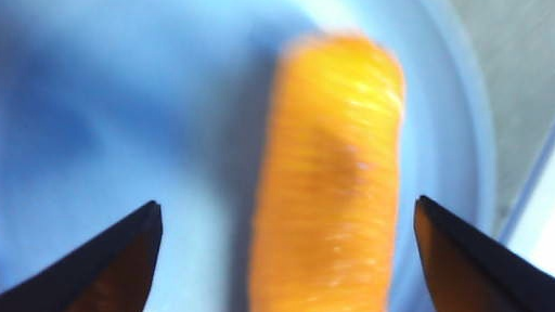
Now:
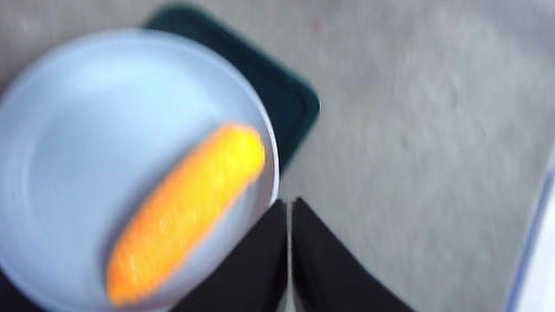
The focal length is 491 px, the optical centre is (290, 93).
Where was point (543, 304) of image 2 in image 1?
out of view
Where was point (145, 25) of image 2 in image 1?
out of view
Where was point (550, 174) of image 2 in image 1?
out of view
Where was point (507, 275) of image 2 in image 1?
[538, 145]
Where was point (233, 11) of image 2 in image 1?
out of view
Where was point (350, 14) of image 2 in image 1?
out of view
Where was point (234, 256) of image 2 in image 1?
on the gripper
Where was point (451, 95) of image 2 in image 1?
out of view
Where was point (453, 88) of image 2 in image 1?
out of view
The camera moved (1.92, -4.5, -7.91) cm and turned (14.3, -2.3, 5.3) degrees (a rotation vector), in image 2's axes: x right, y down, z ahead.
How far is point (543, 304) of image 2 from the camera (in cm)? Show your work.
In image 1: out of view, so can't triangulate
Depth ≈ 40.5 cm
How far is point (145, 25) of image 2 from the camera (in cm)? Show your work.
In image 1: out of view, so can't triangulate
Depth ≈ 43.5 cm
